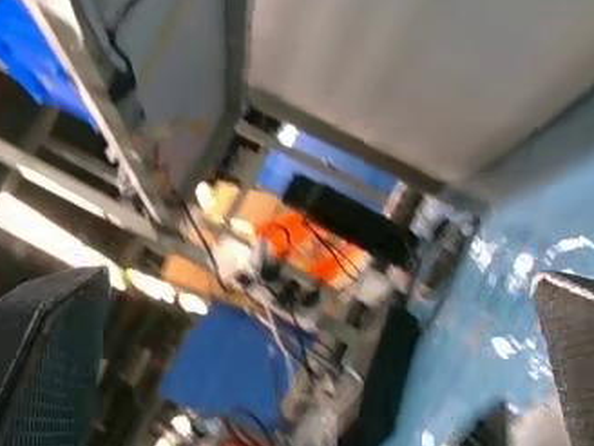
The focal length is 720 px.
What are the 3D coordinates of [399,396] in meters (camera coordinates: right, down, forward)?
(0.119, 0.203, 0.844)

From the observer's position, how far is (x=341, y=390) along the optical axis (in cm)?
90.8

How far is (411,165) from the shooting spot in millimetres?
1281

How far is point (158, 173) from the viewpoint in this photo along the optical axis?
87.4cm

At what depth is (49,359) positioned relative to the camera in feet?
0.252

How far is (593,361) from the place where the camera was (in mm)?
92

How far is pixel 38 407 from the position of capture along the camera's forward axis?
0.073 m

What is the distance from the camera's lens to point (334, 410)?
0.877 meters

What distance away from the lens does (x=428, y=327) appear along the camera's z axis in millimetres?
928

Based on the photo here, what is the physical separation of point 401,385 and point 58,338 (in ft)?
2.659

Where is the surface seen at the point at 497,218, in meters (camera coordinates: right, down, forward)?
(0.245, -0.005, 0.896)

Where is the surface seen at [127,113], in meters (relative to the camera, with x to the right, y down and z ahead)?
(-0.152, -0.098, 0.629)

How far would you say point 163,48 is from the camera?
696 millimetres
